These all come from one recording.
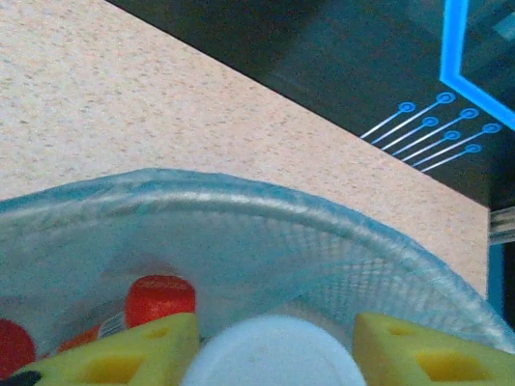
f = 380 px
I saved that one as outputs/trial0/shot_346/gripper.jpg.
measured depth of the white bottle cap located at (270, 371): 6.8 cm
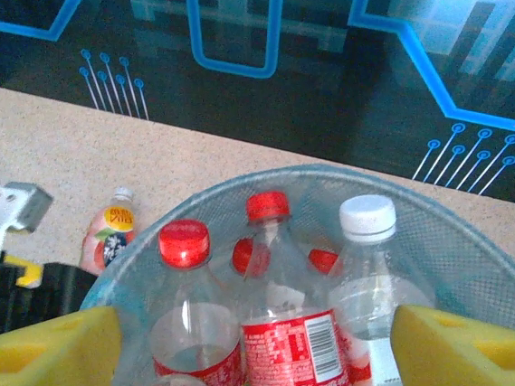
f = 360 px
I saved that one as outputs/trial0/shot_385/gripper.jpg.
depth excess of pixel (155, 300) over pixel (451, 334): 15.2 cm
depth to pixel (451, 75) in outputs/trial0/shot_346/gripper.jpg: 37.6 cm
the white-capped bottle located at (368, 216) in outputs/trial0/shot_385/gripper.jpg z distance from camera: 20.2 cm
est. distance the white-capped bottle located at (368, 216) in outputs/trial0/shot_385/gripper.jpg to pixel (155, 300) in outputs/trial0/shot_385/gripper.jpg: 14.1 cm
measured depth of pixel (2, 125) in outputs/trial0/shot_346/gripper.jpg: 33.9 cm
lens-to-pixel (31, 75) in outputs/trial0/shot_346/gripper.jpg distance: 36.0 cm
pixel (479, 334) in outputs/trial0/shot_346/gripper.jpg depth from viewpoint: 13.3 cm
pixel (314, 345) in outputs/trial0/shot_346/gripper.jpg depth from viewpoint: 7.1 cm
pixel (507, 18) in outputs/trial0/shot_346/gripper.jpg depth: 31.0 cm
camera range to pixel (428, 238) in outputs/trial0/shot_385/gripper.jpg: 25.0 cm
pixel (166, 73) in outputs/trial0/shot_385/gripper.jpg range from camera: 58.5 cm
